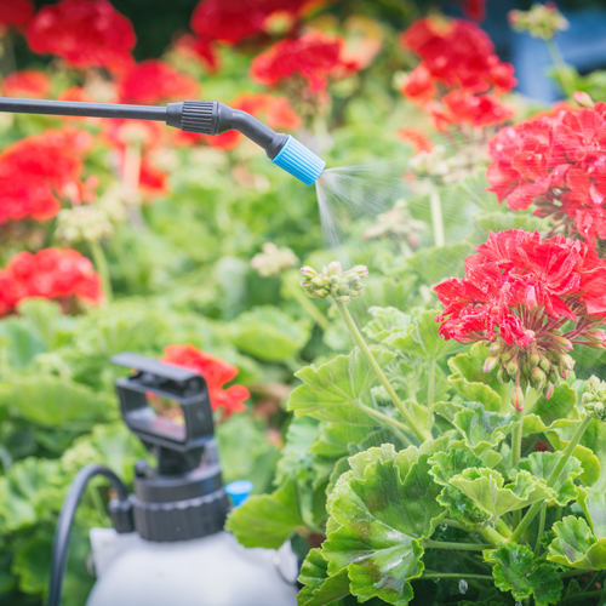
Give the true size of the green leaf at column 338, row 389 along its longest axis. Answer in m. The actual length of the green leaf at column 338, row 389 is close to 0.078 m.
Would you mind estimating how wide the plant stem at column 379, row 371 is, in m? To fit around the plant stem at column 379, row 371, the fingers should spread 0.005 m.
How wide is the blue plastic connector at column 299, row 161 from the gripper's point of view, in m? A grasp on the blue plastic connector at column 299, row 161 requires a jaw opening of about 0.020 m.
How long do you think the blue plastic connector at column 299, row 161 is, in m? The longest visible dimension of the blue plastic connector at column 299, row 161 is 0.030 m.
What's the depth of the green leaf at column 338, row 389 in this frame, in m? The depth of the green leaf at column 338, row 389 is 0.683 m.
